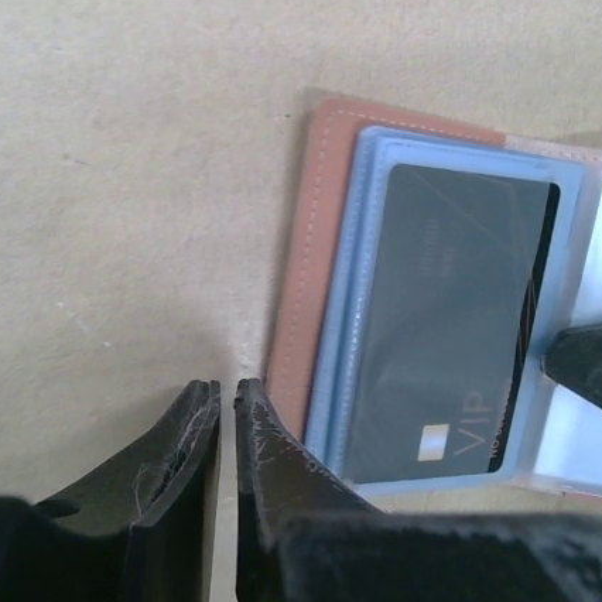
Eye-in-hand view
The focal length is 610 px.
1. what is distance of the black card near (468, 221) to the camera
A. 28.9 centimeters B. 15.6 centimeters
B.
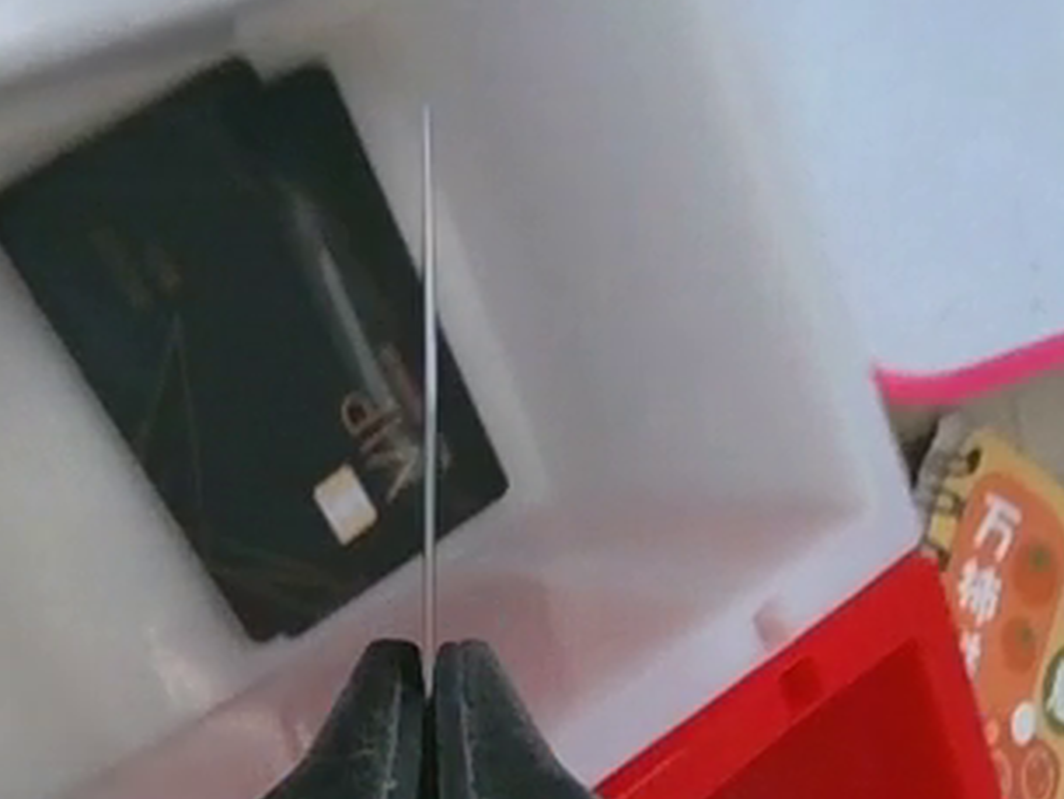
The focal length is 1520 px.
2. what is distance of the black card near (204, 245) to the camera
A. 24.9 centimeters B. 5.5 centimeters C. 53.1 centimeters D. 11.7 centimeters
A.
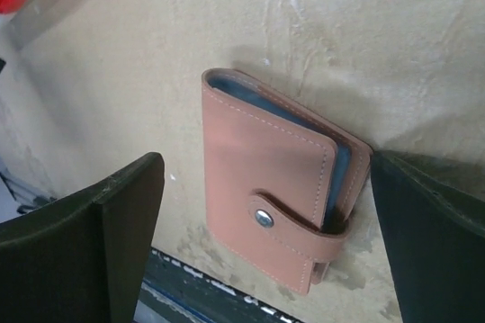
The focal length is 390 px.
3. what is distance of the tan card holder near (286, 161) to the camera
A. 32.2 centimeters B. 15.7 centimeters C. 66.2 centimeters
B.
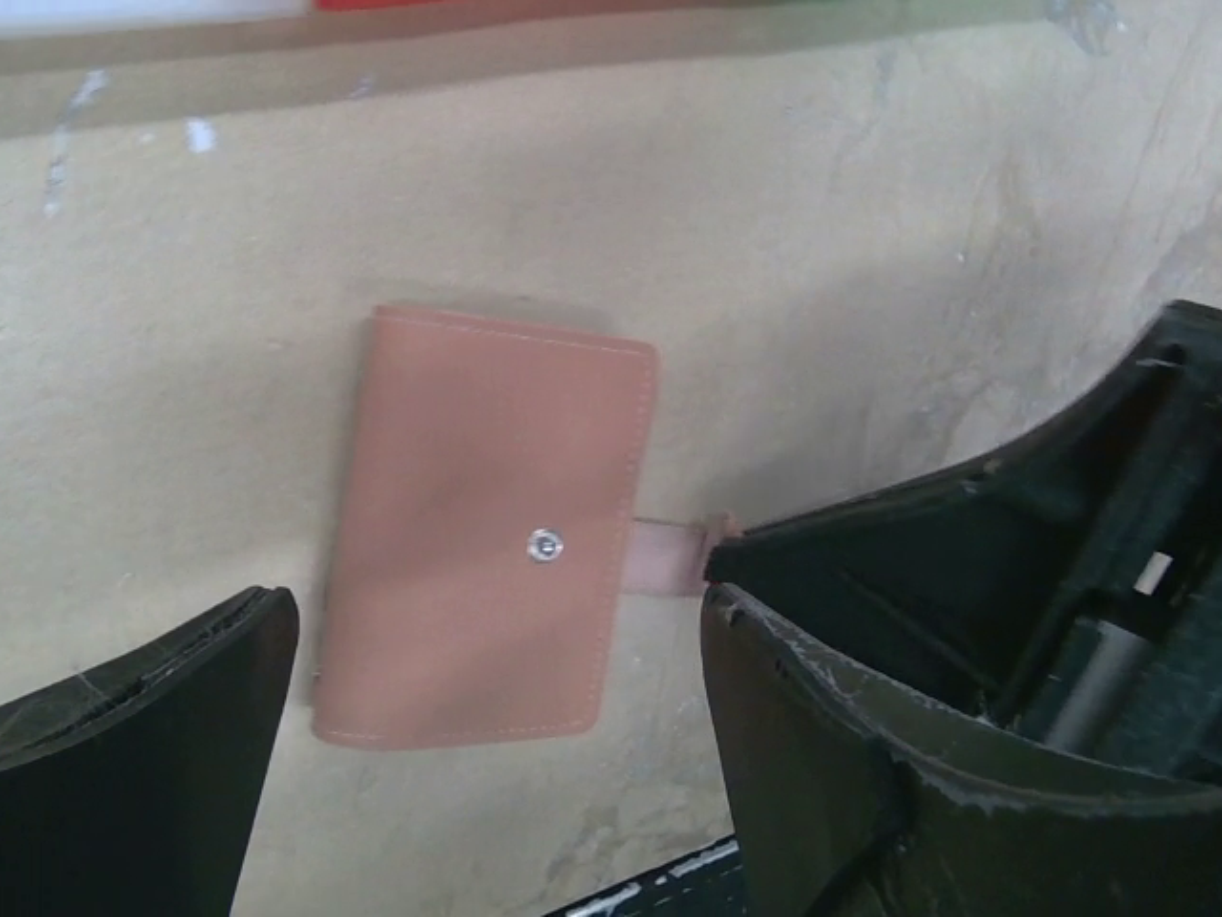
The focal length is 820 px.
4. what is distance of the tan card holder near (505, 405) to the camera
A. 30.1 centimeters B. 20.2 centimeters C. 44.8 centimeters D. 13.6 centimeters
B.
